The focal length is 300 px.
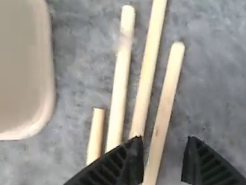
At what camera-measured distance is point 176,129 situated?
0.130 metres

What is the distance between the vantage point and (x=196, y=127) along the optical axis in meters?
0.127

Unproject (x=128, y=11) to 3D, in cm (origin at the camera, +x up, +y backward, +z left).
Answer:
(3.6, -13.6, -0.2)

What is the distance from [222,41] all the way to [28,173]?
10.7cm

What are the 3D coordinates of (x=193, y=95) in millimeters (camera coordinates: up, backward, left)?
(-1, -128, -30)

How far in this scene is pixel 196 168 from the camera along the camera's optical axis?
0.342 feet

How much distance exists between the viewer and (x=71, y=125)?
144 millimetres

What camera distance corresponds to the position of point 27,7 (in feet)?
0.461

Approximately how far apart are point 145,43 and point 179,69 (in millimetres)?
20

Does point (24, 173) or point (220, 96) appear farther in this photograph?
point (24, 173)

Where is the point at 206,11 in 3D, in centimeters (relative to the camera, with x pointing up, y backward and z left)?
(3.5, -12.9, -3.6)

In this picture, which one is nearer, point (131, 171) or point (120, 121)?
point (131, 171)

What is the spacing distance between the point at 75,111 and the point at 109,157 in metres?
0.038

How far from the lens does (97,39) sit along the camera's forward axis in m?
0.143

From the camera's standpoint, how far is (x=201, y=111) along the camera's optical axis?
0.127 metres

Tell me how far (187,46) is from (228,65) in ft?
0.065

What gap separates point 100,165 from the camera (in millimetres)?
109

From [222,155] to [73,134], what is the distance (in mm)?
67

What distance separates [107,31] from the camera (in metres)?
0.142

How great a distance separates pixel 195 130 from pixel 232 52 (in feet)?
0.119
